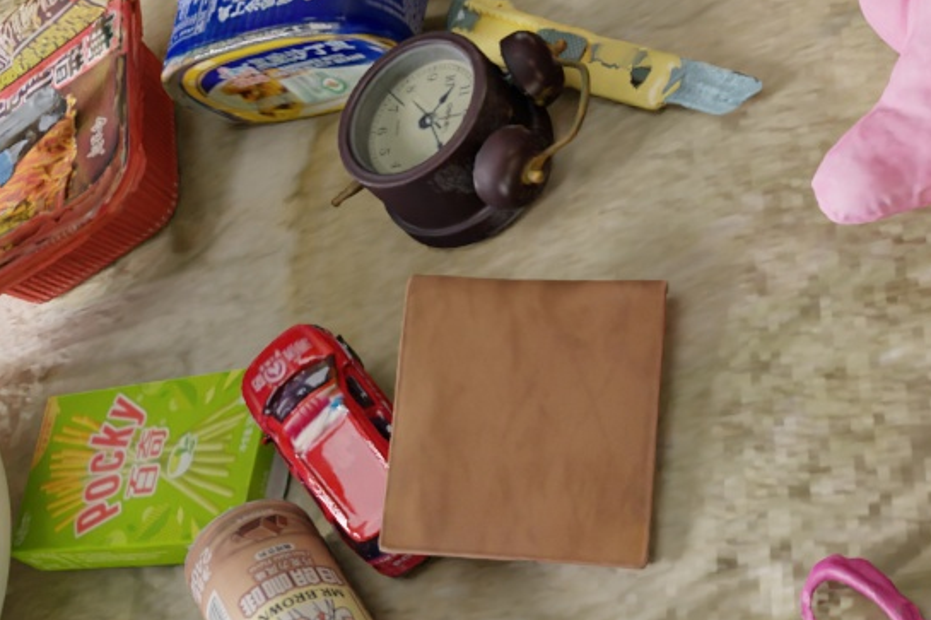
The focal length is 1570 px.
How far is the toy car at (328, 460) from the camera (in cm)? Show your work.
Endpoints: (271, 341), (426, 559)
Real span ≈ 10.9 cm
Span in the image = √((426 - 271)² + (559 - 341)²) = 267 px
Depth = focal length × real span / span in the image = 1570 × 10.9 / 267 = 64.1 cm
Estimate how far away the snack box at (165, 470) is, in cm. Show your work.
Endpoints: (15, 527), (284, 489)
Real span ≈ 12.8 cm
Span in the image = √((284 - 15)² + (527 - 489)²) = 272 px
Depth = focal length × real span / span in the image = 1570 × 12.8 / 272 = 73.9 cm
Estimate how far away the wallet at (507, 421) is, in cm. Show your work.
Endpoints: (523, 280), (523, 561)
Real span ≈ 10.6 cm
Span in the image = 561 - 280 = 281 px
Depth = focal length × real span / span in the image = 1570 × 10.6 / 281 = 59.2 cm
